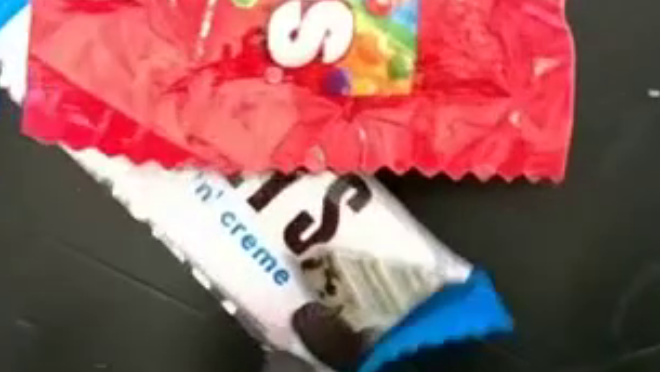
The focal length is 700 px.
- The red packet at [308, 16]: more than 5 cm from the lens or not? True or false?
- true
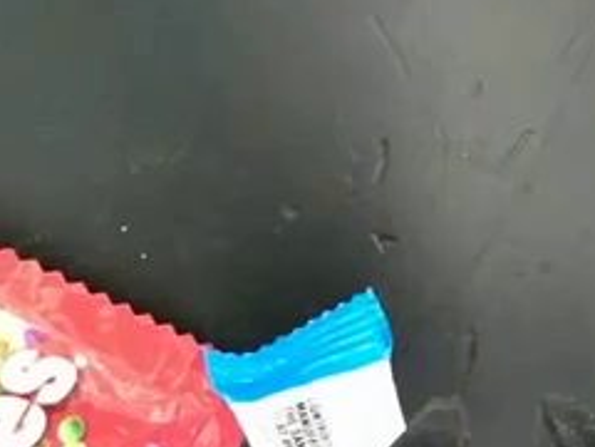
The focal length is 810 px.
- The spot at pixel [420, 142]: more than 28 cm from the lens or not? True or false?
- false
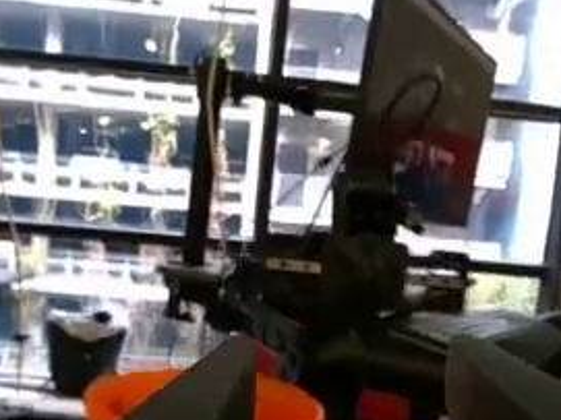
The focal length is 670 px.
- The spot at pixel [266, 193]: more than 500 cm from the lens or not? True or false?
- false
